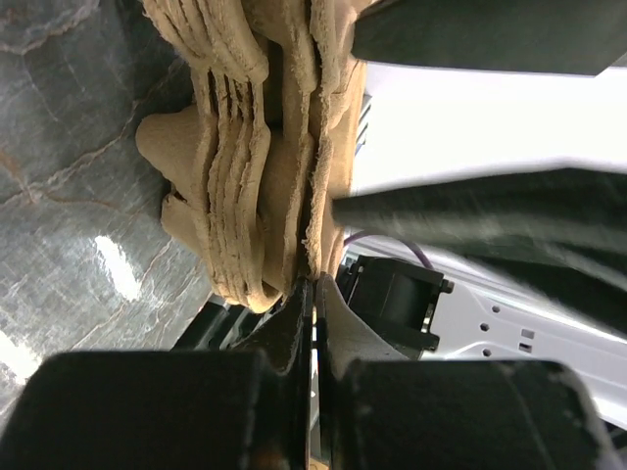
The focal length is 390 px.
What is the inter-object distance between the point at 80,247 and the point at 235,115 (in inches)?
3.24

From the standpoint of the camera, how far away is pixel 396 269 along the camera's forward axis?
312mm

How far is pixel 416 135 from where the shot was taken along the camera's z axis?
1.824 ft

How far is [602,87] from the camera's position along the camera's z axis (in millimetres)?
429

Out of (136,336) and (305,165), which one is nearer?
(305,165)

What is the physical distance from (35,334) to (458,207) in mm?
150

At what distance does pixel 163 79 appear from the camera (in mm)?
157

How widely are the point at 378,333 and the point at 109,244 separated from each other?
198 millimetres

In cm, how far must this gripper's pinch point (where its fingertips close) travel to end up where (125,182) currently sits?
8.7

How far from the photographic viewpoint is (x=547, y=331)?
0.281 meters

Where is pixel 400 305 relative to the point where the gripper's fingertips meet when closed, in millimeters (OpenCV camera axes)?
(64, 35, 148)

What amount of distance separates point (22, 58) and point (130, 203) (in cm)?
6.7

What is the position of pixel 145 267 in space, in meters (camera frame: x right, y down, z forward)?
(-0.084, 0.015, 0.185)

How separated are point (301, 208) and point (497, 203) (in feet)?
0.226

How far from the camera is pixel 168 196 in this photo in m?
0.174

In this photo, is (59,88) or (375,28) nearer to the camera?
(375,28)

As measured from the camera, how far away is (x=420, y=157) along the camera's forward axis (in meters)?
0.576

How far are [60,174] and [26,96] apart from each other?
26 millimetres

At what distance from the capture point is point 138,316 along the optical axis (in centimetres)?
19.2

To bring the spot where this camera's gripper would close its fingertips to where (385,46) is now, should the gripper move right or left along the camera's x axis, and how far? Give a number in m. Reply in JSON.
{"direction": "right", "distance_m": 0.018}

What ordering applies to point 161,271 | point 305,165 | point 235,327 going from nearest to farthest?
point 305,165, point 161,271, point 235,327

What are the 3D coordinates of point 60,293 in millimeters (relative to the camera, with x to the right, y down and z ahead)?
(-96, 21, 141)

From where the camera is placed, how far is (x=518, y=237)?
0.064 metres

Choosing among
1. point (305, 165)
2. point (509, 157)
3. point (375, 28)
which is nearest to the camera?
point (375, 28)

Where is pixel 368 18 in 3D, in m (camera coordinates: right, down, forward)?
(0.011, -0.050, 0.088)

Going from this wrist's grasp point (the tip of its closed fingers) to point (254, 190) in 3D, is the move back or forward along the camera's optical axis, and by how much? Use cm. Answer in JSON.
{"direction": "back", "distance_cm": 3.0}
